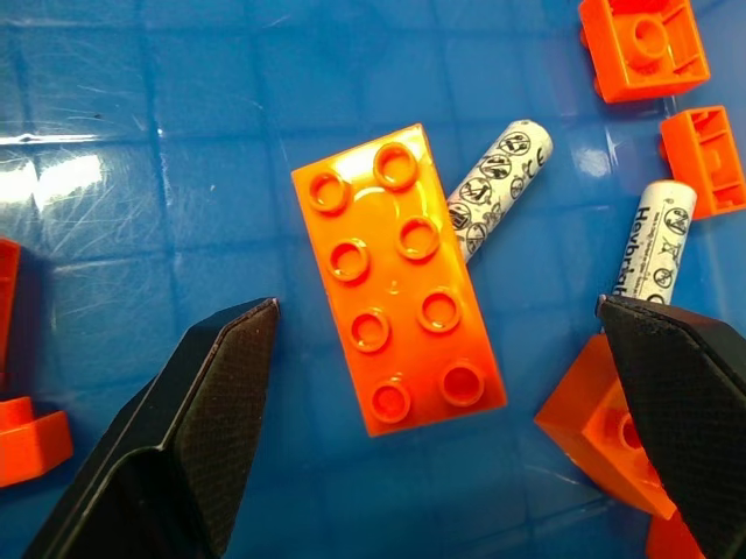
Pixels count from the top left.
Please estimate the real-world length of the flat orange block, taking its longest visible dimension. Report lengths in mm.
61 mm
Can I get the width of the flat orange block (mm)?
30 mm
